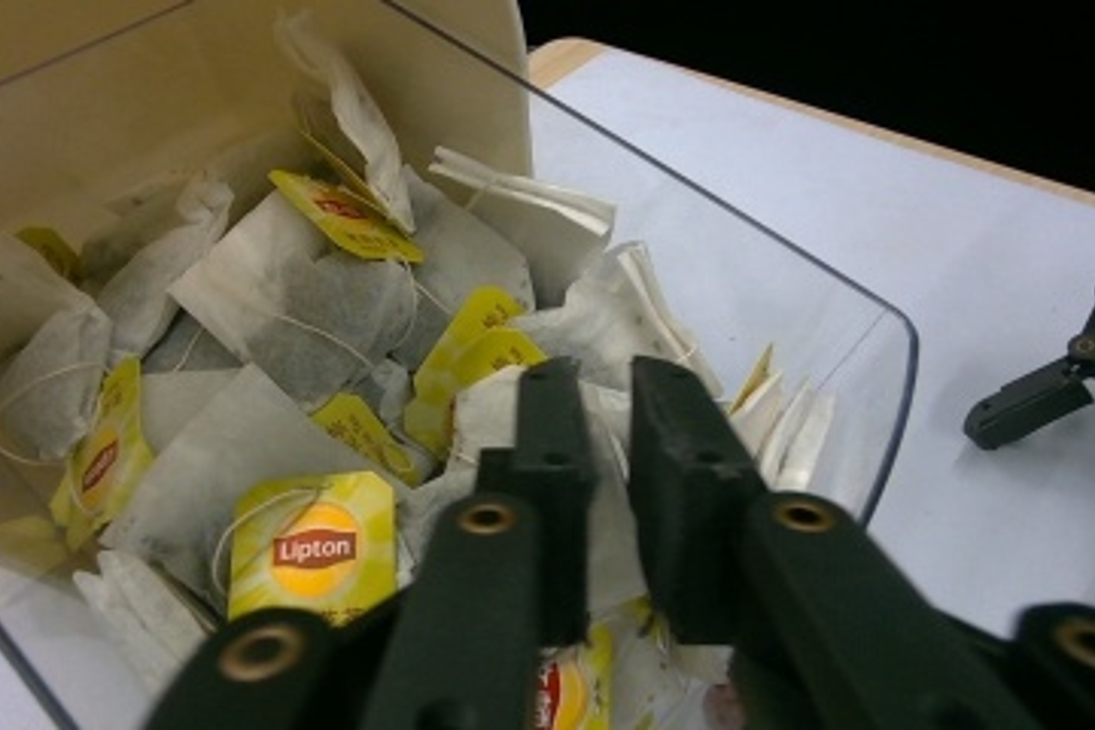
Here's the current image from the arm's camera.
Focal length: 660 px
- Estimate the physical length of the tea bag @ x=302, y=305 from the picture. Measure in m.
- 0.043 m
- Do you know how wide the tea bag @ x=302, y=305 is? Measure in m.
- 0.030 m
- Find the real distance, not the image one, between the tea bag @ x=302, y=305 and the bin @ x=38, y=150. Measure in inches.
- 2.7 in
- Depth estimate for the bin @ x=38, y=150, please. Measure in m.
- 0.141 m
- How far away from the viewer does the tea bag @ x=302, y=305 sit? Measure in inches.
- 5.3 in
